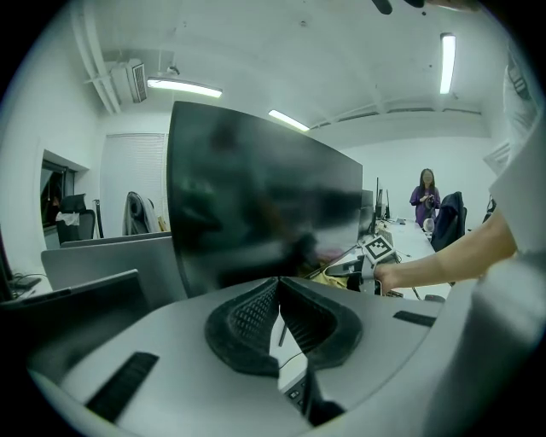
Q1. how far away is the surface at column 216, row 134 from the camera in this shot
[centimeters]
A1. Looking through the camera, the surface at column 216, row 134 is about 16 cm away.

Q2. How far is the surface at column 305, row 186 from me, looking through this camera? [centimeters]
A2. The depth of the surface at column 305, row 186 is 28 cm.

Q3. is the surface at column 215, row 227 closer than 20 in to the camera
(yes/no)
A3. yes

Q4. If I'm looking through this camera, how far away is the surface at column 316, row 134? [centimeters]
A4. The range from the camera to the surface at column 316, row 134 is 381 cm.

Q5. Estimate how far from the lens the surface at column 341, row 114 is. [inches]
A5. The surface at column 341, row 114 is at a depth of 98 in.

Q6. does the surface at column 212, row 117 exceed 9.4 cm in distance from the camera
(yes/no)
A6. yes

